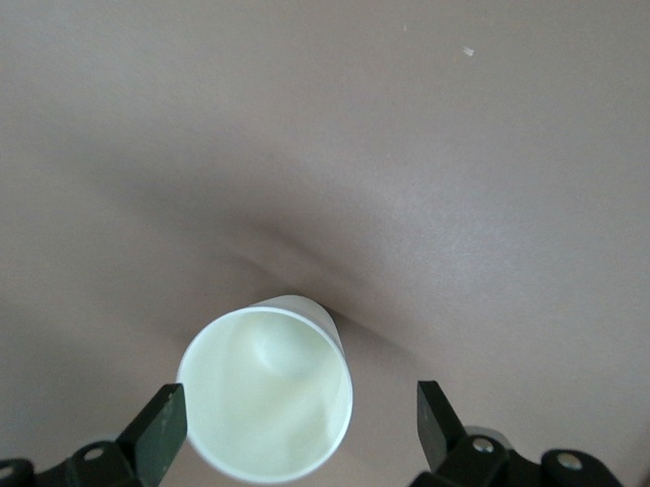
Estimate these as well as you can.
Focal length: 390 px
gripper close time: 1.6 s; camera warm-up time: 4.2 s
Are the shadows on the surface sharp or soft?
The shadows are mostly soft and blurred.
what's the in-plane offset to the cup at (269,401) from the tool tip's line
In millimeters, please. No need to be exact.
left 20 mm, down 29 mm
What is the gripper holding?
Nothing; the jaws are open.
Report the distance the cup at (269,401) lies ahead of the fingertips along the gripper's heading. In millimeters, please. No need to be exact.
roughly 42 mm
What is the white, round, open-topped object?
It looks like a plain white cup.
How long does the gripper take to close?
The gripper close time is 1.6 s.
